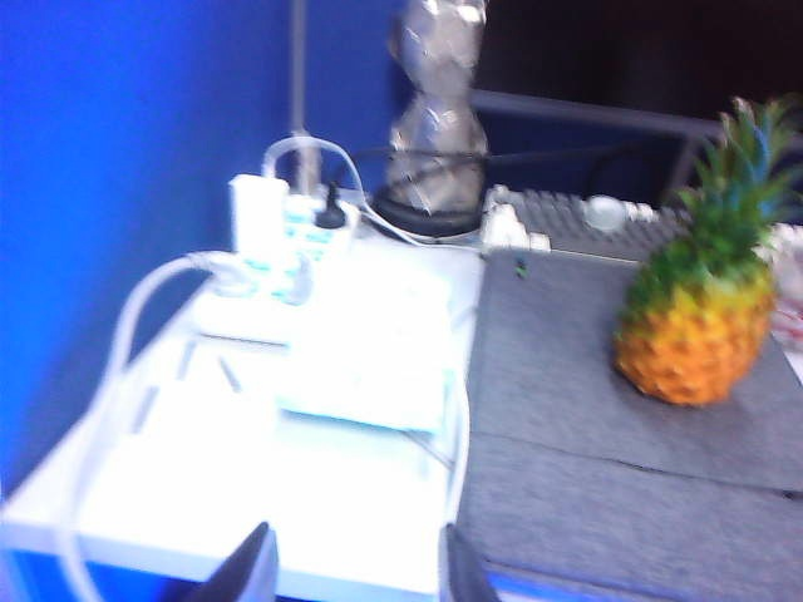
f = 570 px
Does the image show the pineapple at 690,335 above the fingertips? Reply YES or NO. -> YES.
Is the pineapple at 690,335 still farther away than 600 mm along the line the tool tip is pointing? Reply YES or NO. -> NO.
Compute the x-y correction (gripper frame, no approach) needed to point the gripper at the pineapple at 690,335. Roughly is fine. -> Shift 20 cm right and 14 cm down.
